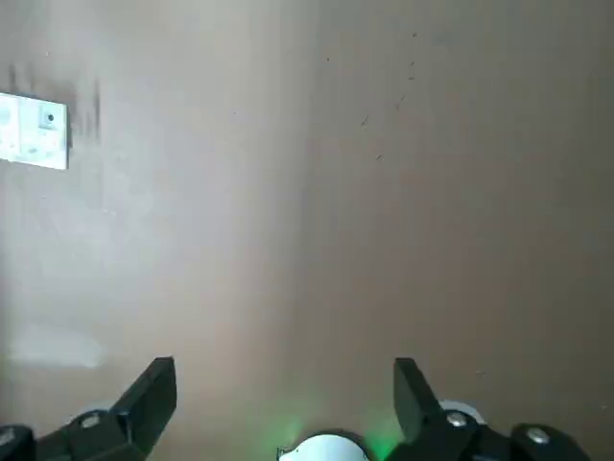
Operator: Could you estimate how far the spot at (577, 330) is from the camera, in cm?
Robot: The range from the camera to the spot at (577, 330) is 59 cm.
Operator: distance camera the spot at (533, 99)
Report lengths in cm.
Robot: Looking through the camera, the spot at (533, 99) is about 52 cm away.
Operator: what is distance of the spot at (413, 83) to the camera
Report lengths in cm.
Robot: The spot at (413, 83) lies at roughly 52 cm from the camera.
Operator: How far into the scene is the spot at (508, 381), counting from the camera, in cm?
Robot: The distance from the camera to the spot at (508, 381) is 62 cm.
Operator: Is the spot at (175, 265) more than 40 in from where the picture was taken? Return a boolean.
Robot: False
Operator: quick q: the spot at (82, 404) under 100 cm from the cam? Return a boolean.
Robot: True
